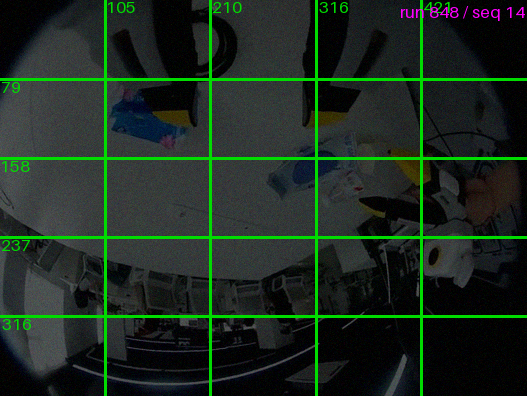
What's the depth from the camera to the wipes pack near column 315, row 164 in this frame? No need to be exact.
roughly 14 in

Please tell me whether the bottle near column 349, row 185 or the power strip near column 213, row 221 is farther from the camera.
the power strip

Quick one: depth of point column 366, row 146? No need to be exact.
roughly 12 in

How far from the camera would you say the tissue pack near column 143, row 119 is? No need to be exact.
roughly 8 in

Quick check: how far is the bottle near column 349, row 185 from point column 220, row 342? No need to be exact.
roughly 155 in

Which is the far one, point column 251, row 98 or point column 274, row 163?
point column 274, row 163

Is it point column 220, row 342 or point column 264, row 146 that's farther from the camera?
point column 220, row 342

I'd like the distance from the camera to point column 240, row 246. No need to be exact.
roughly 25 in

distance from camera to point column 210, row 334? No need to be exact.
roughly 108 in

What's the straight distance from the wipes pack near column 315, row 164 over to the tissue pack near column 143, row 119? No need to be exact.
roughly 13 in

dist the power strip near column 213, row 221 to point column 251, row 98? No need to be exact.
roughly 13 in

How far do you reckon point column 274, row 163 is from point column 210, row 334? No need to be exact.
roughly 150 in

